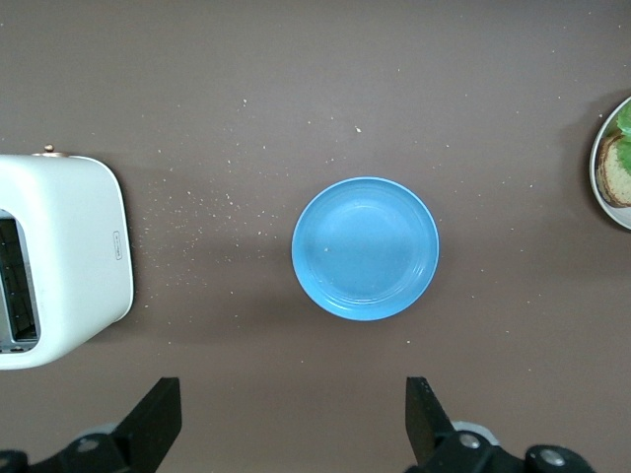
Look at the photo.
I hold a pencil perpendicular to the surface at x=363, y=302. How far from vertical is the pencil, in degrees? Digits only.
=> 24
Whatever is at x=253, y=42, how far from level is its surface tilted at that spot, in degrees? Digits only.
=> 0
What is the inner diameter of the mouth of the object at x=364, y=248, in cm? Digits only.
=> 18.5
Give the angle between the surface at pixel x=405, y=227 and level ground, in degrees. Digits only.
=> 10
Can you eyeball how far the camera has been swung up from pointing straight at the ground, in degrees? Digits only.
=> 10
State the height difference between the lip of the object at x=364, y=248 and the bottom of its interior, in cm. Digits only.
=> 1.7
